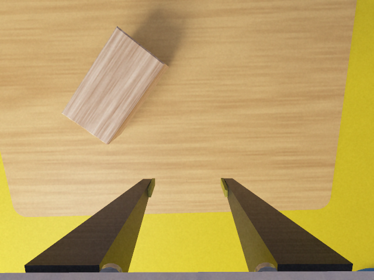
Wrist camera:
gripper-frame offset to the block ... 61 mm to the left / 57 mm up / 67 mm forward.
